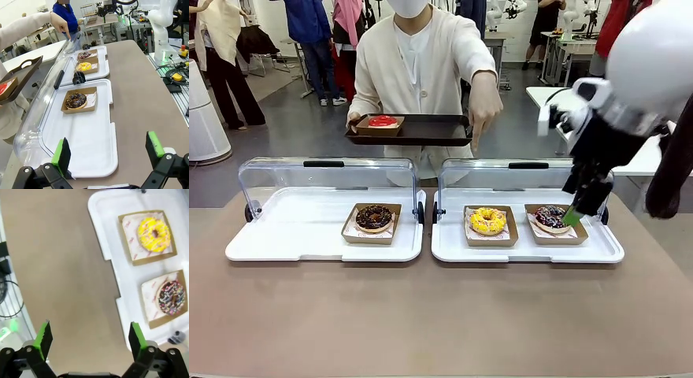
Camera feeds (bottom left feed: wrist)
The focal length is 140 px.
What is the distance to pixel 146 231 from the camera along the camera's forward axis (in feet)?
1.08

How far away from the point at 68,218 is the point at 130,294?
0.26 meters

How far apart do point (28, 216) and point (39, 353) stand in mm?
370

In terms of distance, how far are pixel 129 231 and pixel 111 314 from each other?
0.23 meters

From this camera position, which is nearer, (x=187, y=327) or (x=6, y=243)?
(x=187, y=327)

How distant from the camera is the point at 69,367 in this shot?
38.9cm

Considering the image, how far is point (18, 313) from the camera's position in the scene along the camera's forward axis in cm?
50.1

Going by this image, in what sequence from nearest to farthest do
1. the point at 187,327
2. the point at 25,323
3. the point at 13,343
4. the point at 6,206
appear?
1. the point at 6,206
2. the point at 187,327
3. the point at 13,343
4. the point at 25,323

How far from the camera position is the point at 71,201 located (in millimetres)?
340

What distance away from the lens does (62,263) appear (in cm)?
35.6

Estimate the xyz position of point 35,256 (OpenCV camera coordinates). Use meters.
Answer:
(-0.154, -0.070, 0.348)

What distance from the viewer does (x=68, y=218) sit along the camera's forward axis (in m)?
0.34

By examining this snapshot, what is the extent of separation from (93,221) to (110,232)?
2.04 inches

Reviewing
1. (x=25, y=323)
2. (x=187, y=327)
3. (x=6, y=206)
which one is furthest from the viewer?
(x=25, y=323)

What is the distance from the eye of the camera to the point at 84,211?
346 millimetres

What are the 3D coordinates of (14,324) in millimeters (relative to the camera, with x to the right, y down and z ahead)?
(-320, 165, 495)

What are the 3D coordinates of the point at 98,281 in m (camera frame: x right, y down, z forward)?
(0.010, -0.005, 0.367)

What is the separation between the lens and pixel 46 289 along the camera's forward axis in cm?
35.8

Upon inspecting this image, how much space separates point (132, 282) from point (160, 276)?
81mm

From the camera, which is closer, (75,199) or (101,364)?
(75,199)

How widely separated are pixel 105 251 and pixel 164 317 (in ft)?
0.82

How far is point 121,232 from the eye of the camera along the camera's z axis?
0.35 metres

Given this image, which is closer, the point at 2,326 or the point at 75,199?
the point at 75,199
